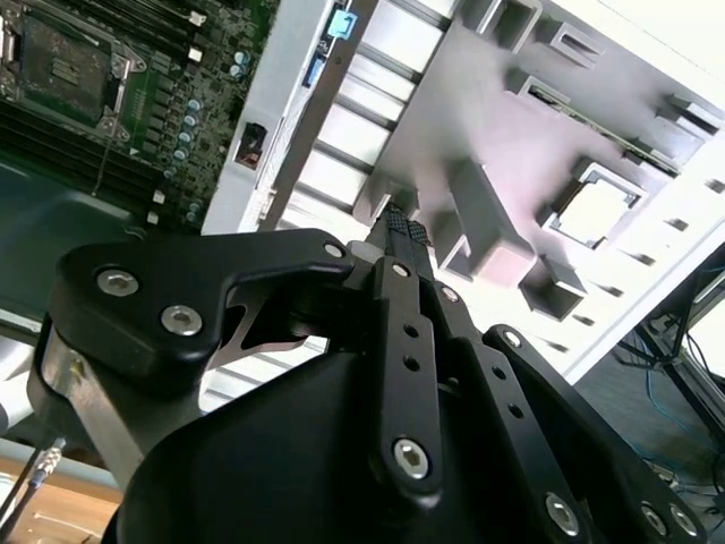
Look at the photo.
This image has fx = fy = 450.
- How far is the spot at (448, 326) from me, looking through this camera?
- 0.109 m.
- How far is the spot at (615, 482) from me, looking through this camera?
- 0.082 m.
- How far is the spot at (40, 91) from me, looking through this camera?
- 0.324 m.
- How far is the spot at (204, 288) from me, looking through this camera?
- 0.082 m.
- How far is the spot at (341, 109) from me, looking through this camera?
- 0.346 m.
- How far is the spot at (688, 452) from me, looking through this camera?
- 1.771 m.
